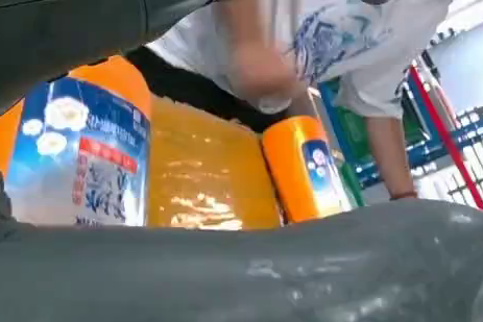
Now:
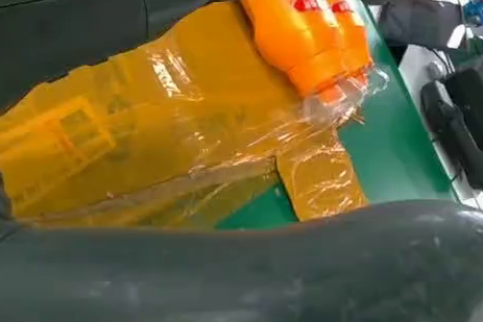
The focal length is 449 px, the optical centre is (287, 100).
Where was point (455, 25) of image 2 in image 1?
hidden
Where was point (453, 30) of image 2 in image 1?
hidden
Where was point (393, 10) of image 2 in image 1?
hidden
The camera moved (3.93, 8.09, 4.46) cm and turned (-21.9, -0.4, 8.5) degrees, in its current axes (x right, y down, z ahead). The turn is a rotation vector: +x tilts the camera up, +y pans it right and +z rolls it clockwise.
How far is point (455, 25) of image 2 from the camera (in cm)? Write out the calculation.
In image 1: hidden, so can't triangulate
Depth by eye: about 82.7 cm
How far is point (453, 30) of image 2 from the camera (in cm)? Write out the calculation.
In image 1: hidden, so can't triangulate
Depth by eye: about 81.1 cm
